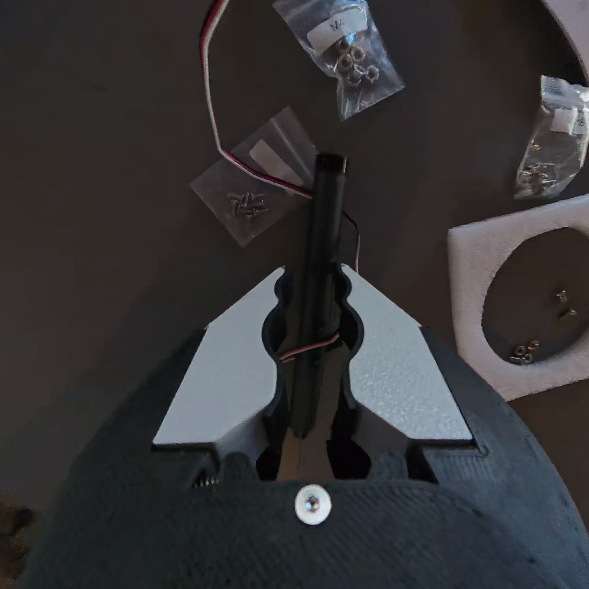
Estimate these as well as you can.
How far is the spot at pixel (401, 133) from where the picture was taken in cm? 15.5
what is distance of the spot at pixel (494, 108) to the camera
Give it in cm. 15.4
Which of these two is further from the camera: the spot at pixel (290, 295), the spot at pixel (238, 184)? spot at pixel (238, 184)
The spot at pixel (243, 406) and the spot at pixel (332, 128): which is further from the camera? spot at pixel (332, 128)
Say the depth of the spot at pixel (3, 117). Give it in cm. 14.7
